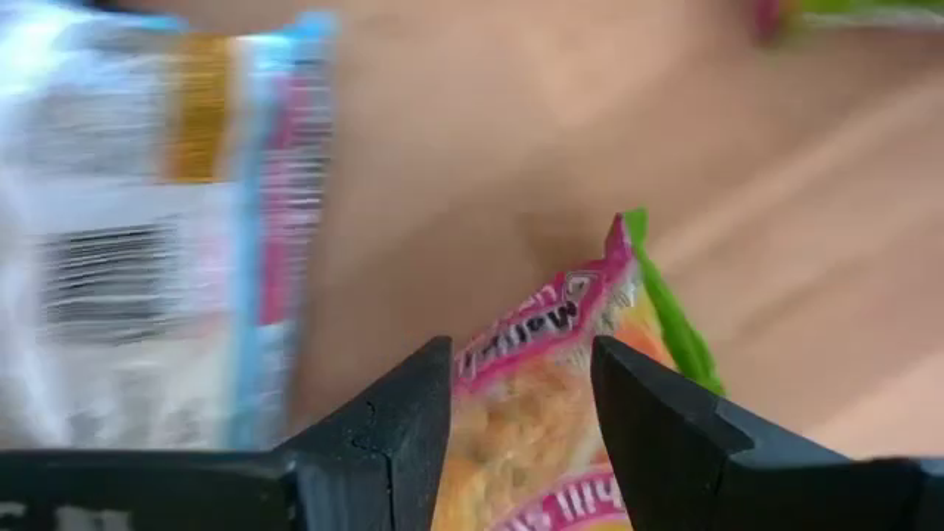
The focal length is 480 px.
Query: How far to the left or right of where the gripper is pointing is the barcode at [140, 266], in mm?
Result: left by 105 millimetres
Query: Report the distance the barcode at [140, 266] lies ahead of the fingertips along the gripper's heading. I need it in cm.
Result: 3.0 centimetres
